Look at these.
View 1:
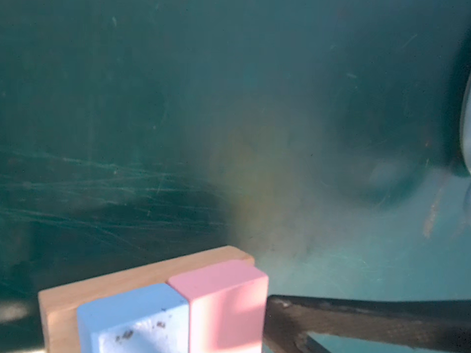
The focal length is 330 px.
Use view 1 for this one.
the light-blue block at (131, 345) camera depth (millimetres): 78
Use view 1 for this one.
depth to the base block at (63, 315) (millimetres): 79
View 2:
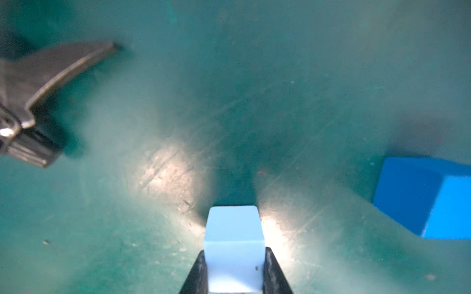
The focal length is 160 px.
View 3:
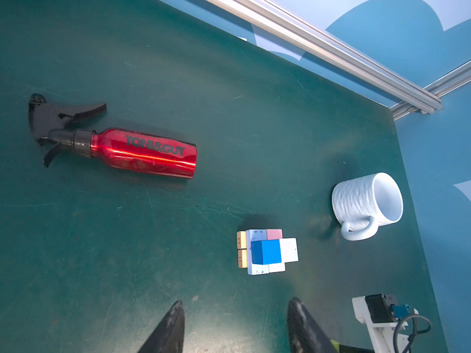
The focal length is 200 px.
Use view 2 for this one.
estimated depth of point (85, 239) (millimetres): 112
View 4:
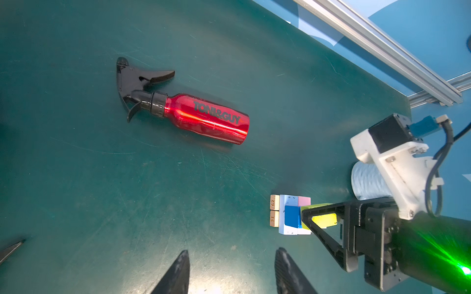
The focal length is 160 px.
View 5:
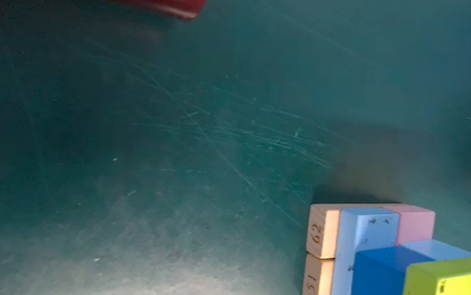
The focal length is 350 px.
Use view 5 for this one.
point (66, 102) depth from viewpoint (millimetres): 135
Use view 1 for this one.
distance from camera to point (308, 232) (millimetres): 165
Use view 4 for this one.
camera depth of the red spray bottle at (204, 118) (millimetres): 221
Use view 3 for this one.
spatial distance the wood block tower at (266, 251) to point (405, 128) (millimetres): 661
